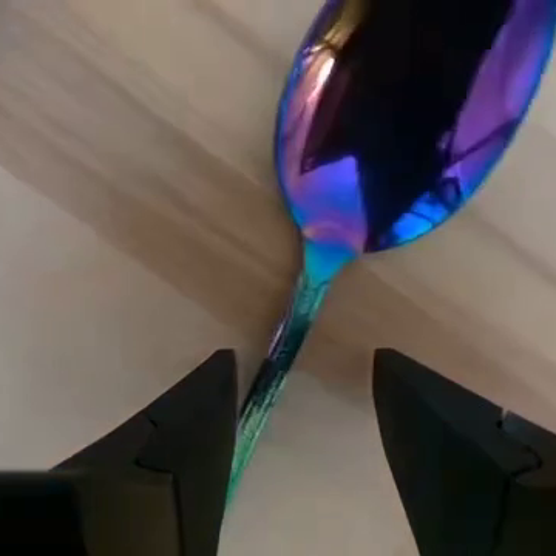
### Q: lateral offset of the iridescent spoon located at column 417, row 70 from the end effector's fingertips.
Roughly 1.6 centimeters to the right.

